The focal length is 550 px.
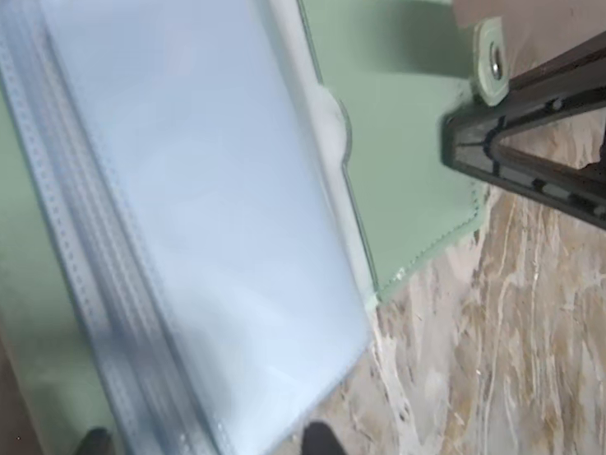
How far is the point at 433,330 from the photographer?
19.8 cm

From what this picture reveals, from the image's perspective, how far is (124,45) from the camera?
0.325 ft

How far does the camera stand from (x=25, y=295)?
93 mm

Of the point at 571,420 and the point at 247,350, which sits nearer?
the point at 247,350

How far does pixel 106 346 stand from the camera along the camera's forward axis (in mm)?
101

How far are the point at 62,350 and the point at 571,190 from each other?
0.522ft

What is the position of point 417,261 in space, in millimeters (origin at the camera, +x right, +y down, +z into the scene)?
(34, 9, 187)

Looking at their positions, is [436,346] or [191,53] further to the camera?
[436,346]

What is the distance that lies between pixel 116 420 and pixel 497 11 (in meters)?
0.23

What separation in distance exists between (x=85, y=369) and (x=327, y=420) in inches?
3.04

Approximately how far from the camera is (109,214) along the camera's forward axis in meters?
0.10

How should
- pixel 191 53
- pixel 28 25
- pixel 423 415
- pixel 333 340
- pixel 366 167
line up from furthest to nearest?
pixel 423 415
pixel 366 167
pixel 333 340
pixel 191 53
pixel 28 25

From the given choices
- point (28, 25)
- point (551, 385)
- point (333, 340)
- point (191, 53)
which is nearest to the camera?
point (28, 25)

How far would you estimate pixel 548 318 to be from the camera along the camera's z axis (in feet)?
0.86

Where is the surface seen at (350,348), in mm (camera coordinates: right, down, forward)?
(10, 26, 141)

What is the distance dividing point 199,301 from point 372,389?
3.13 inches

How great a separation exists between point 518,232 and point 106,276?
7.63 inches

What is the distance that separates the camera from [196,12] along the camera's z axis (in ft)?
0.36

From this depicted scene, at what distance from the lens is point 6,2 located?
0.288ft

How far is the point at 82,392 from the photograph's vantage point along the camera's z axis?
0.10m

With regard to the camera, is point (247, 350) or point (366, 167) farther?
point (366, 167)

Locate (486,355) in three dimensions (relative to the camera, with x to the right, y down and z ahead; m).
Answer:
(0.063, 0.041, 0.223)
